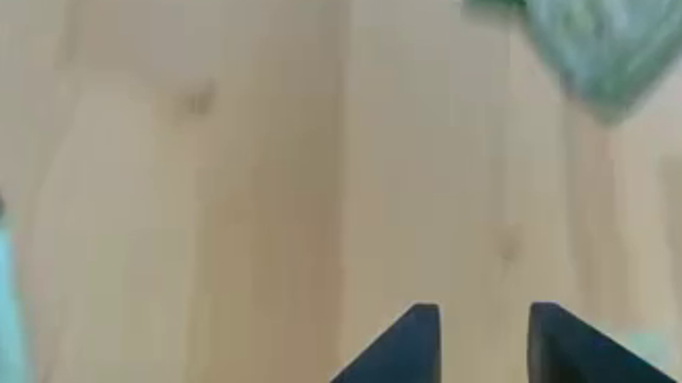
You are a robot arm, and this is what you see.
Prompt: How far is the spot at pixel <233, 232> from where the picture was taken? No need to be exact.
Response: 0.22 m from the camera.

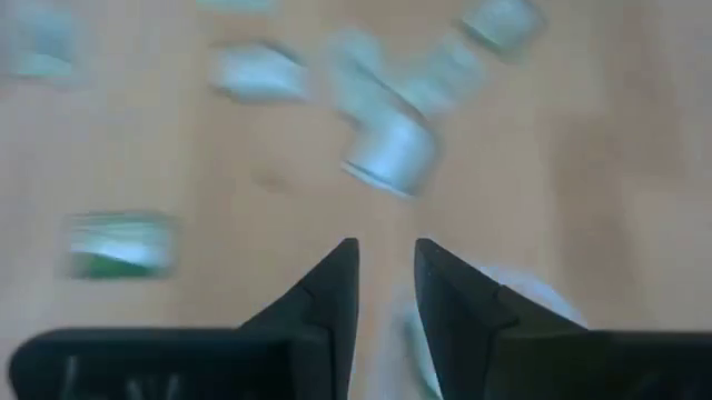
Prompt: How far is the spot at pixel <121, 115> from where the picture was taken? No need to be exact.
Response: 0.25 m from the camera.

